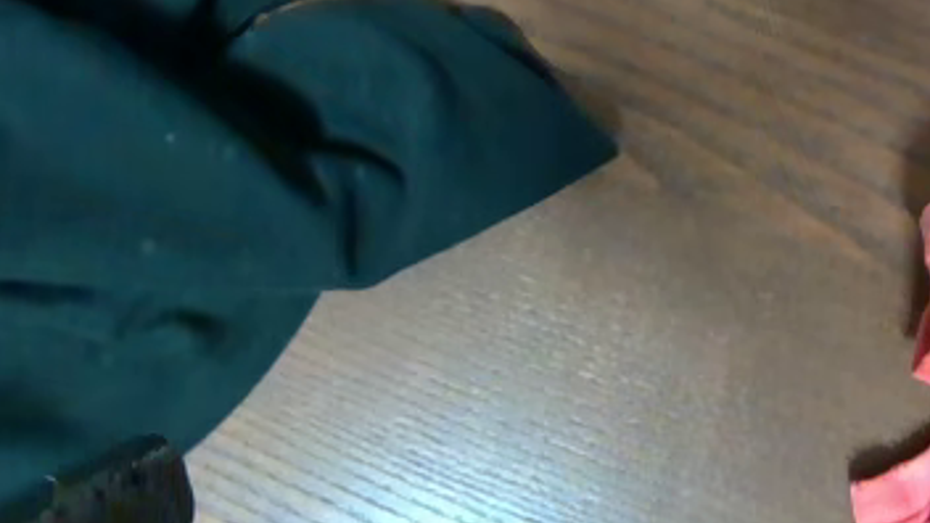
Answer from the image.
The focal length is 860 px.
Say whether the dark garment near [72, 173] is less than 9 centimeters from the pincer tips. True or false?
false

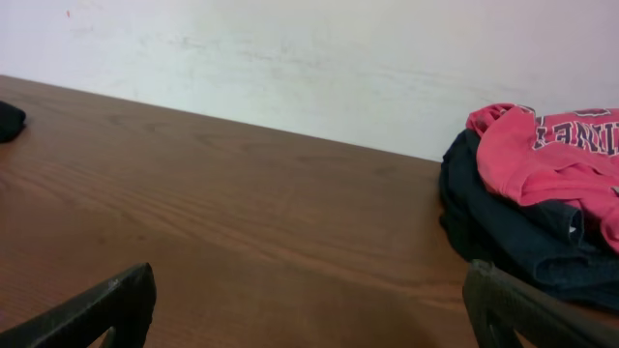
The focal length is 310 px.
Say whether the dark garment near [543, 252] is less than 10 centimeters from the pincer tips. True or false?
false

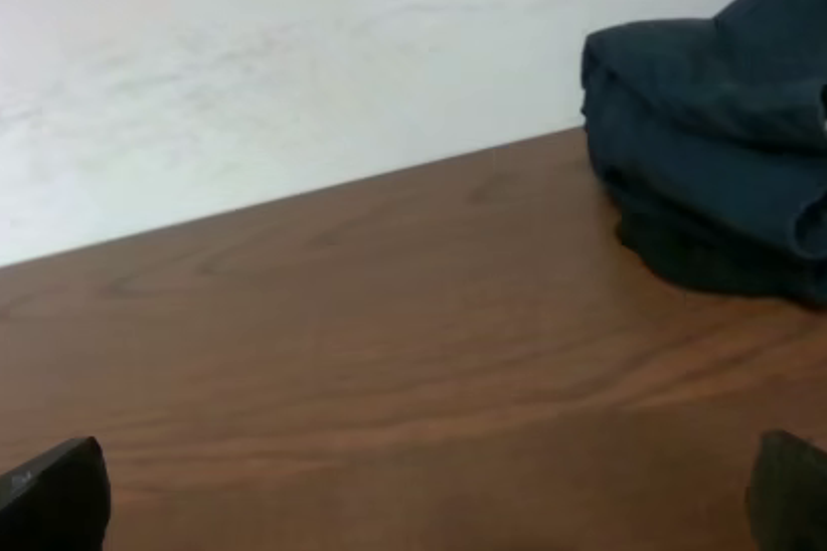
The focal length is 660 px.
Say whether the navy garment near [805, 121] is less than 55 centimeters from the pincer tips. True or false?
true

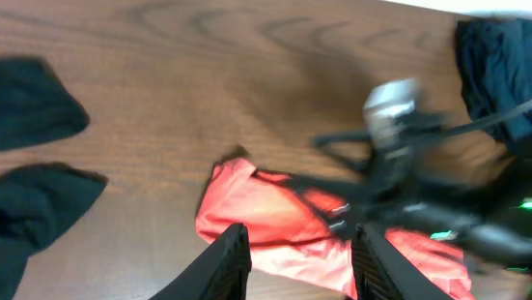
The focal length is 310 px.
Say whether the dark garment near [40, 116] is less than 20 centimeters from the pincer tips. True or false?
false

